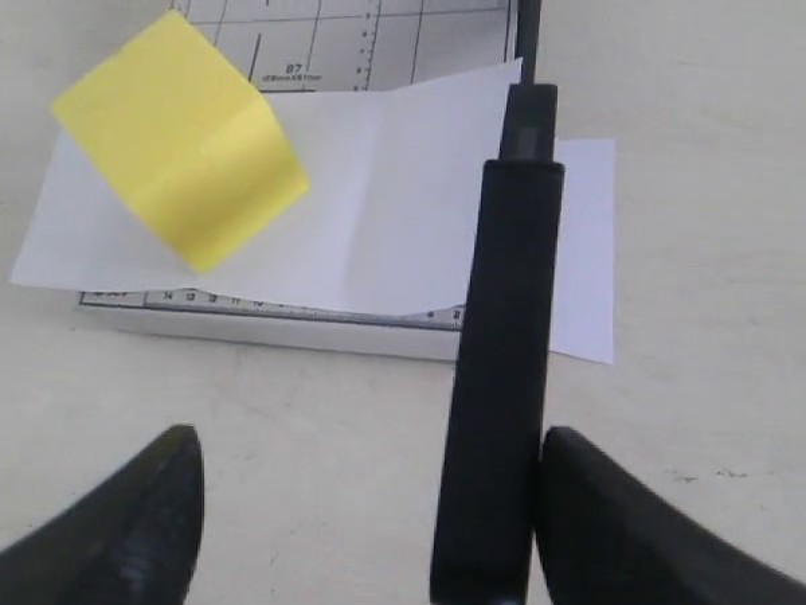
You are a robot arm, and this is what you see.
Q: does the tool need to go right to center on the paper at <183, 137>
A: no
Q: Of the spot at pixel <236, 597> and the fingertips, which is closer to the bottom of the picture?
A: the spot at pixel <236, 597>
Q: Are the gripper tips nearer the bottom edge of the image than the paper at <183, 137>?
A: yes
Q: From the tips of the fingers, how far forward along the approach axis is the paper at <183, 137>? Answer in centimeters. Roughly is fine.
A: approximately 13 centimeters
